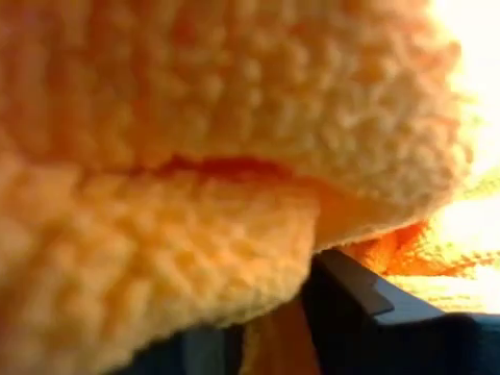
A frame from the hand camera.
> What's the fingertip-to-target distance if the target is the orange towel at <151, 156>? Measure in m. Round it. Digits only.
0.06
